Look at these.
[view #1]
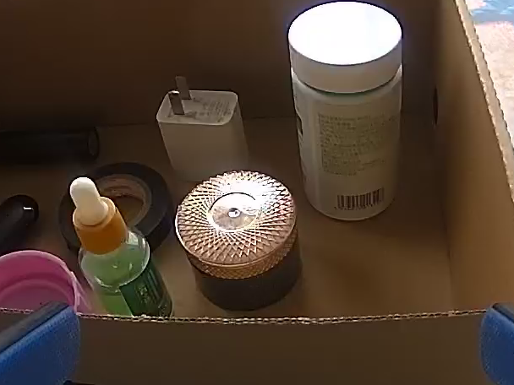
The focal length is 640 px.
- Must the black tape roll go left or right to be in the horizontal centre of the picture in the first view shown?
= right
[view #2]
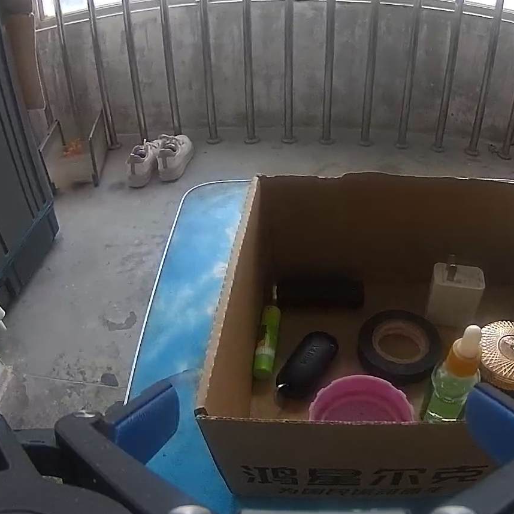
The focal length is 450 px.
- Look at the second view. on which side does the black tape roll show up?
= right
